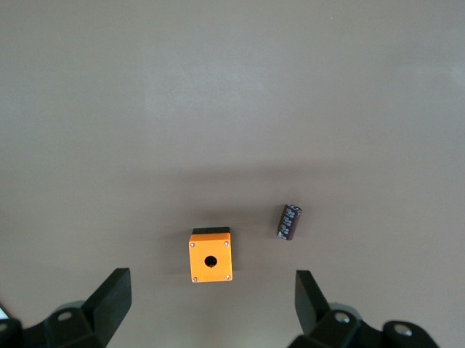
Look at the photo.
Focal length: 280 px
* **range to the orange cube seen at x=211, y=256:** 0.51 m.
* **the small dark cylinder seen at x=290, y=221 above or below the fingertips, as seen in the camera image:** Above.
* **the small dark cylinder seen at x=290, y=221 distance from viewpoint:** 0.52 m.
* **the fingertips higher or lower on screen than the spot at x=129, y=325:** Higher.
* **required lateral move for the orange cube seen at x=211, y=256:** Left.
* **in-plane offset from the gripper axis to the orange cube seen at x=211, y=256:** Left by 0.03 m and down by 0.13 m.
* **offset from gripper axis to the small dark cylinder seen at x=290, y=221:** Right by 0.12 m and down by 0.07 m.
